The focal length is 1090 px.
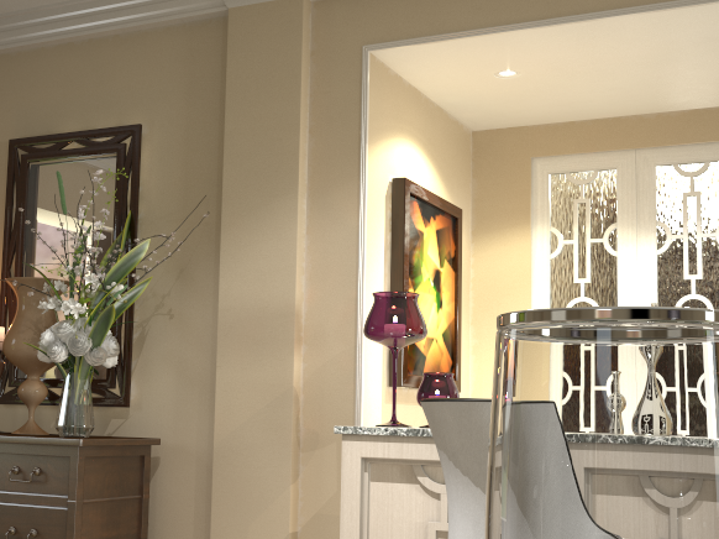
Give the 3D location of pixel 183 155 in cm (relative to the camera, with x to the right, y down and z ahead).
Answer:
(-61, -40, 377)

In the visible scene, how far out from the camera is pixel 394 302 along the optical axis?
311 centimetres

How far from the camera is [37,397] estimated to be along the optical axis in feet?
11.9

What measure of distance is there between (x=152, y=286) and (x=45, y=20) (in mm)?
1141

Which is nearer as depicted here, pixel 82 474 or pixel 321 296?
pixel 82 474

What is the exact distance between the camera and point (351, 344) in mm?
3418

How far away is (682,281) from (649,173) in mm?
426

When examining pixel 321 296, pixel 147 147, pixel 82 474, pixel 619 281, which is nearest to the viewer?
pixel 82 474

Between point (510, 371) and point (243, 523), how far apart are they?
2556 mm

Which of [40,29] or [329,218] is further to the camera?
[40,29]

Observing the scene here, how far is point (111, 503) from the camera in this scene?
339cm

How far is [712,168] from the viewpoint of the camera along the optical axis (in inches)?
163

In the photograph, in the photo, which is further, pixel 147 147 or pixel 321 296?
pixel 147 147

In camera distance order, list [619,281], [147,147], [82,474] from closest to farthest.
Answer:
[82,474]
[147,147]
[619,281]

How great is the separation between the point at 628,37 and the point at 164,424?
6.34 feet

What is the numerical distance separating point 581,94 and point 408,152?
2.23 ft

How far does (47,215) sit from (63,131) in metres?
0.32

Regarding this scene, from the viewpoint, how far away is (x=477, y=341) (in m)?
4.38

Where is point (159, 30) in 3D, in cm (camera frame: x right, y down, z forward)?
(-71, -85, 388)

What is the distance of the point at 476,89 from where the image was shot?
3947 millimetres

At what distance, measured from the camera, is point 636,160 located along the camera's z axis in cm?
424

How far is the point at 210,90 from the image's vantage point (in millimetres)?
3755

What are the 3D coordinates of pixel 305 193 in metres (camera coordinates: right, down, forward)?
(-0.18, -0.25, 3.54)
